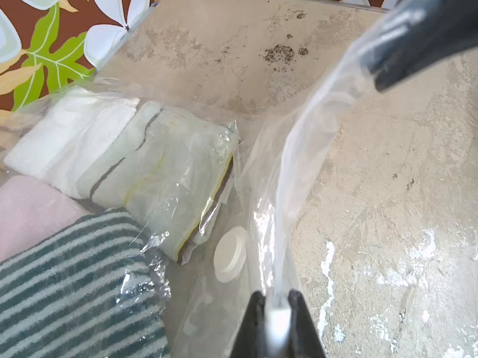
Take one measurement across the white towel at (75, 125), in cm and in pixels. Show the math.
Real size ≈ 15.0 cm
Edge pixels: (41, 179), (97, 93)
Size in pixels = sqrt((97 - 41)^2 + (179 - 93)^2) = 103 px
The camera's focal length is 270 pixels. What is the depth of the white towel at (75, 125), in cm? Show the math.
Depth = focal length * real size / size in pixels = 270 * 15.0 / 103 = 39.3 cm
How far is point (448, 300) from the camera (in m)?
0.294
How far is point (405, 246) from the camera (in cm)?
32.3
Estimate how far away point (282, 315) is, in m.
0.078
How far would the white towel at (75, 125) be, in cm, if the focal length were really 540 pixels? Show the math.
Depth = focal length * real size / size in pixels = 540 * 15.0 / 103 = 78.6 cm
